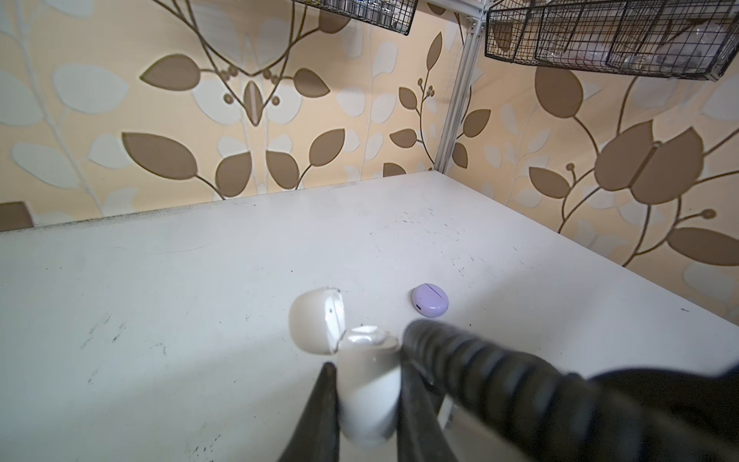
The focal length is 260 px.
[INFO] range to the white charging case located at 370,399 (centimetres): 7.2
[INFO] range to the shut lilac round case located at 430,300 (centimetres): 34.9
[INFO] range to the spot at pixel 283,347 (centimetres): 29.0
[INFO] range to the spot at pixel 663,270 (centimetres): 52.2
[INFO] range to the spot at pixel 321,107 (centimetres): 59.3
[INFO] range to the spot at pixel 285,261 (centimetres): 40.6
